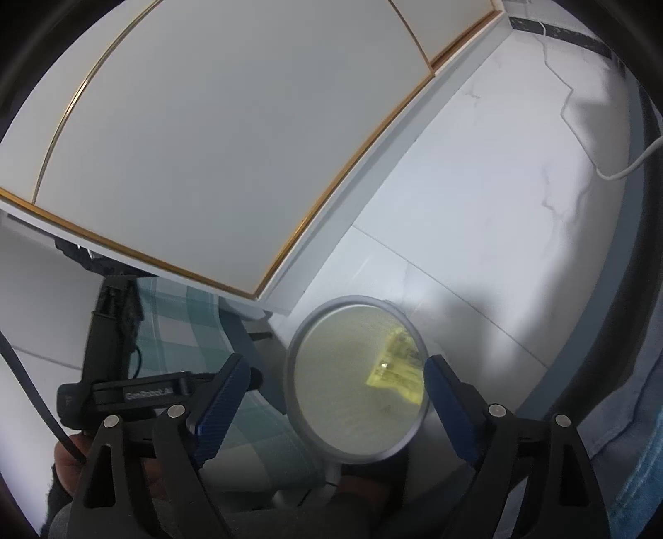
For the spot at pixel 154,123 and the spot at pixel 521,396, which is farther from the camera?
A: the spot at pixel 154,123
B: the spot at pixel 521,396

B

Report the depth value at the spot at pixel 398,412.
A: 415 millimetres
B: 96 millimetres
C: 864 millimetres
D: 199 millimetres

A

distance camera the spot at pixel 286,454
A: 144 millimetres
B: 560 millimetres
C: 1105 millimetres
D: 284 millimetres

D

What distance is there between the spot at pixel 398,412 and the spot at pixel 521,396?
A: 68 millimetres
B: 38 millimetres
C: 224 millimetres
D: 124 millimetres

C

What distance is there between the spot at pixel 371,120 and the spot at pixel 150,341?
A: 369 millimetres
B: 619 millimetres

B

how far away is the spot at pixel 371,120 from the camera in this shot
A: 1095 millimetres
B: 487 millimetres
C: 731 millimetres

B

Checking: how far is the spot at pixel 431,471 from my camera right now?
A: 356 millimetres
B: 234 millimetres
C: 154 millimetres
D: 540 millimetres

A

At what distance from the camera does the spot at pixel 150,341 appear?
A: 155 millimetres
B: 328 millimetres
C: 693 millimetres
D: 1467 millimetres

B

